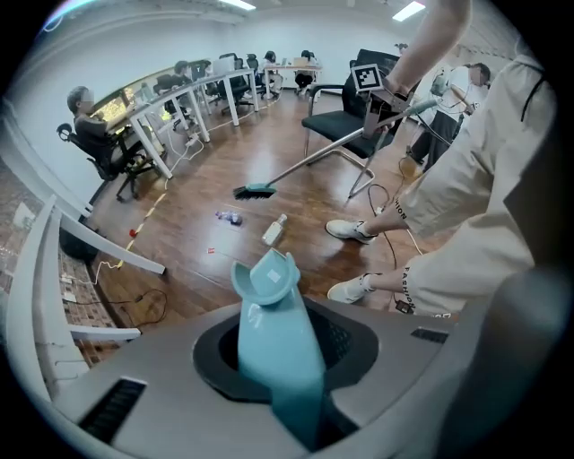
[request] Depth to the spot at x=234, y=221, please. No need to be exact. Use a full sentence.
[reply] From the viewpoint of this photo, the spot at x=234, y=221 is 84 centimetres away.
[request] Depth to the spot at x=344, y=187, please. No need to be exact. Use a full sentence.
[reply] From the viewpoint of this photo, the spot at x=344, y=187 is 102 centimetres away.
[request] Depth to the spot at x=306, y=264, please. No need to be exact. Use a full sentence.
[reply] From the viewpoint of this photo, the spot at x=306, y=264 is 74 centimetres away.
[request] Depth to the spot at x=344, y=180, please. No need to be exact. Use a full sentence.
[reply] From the viewpoint of this photo, the spot at x=344, y=180 is 106 centimetres away.
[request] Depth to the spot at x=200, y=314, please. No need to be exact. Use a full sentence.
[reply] From the viewpoint of this photo, the spot at x=200, y=314 is 60 centimetres away.
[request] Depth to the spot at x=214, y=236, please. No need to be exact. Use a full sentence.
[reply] From the viewpoint of this photo, the spot at x=214, y=236 is 83 centimetres away.
